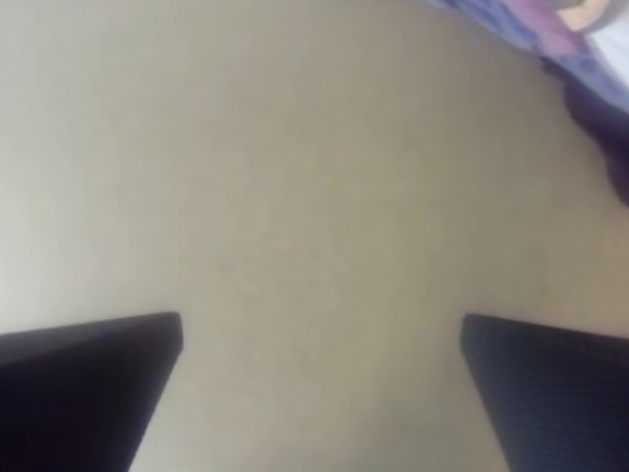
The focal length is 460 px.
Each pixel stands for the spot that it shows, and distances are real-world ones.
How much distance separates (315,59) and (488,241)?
0.527 feet

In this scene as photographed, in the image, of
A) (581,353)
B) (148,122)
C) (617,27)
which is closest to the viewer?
(581,353)

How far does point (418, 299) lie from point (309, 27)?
7.63 inches

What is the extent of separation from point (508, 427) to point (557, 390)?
0.022m

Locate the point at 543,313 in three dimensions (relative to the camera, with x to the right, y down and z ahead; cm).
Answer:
(13.6, 4.8, 24.7)

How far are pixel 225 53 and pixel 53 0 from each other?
0.658ft

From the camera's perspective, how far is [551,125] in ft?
0.860

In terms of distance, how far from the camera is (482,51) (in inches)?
10.81

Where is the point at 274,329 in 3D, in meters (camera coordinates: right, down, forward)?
(-0.023, 0.055, 0.265)

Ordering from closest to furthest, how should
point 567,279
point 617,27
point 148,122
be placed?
point 617,27, point 567,279, point 148,122

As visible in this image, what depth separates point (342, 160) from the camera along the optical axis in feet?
0.901

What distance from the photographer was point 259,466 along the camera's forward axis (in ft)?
0.831

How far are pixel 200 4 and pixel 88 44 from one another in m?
0.099

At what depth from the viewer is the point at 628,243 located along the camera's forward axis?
0.805ft

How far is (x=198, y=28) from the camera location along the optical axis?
301mm

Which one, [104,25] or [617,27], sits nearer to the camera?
[617,27]

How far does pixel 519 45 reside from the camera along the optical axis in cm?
26.2

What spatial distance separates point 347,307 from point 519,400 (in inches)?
7.12

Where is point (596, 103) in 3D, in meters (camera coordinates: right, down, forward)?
(0.177, -0.081, 0.238)

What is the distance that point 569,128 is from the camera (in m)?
0.261

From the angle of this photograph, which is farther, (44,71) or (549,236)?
(44,71)

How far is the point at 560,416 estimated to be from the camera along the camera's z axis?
0.068 metres
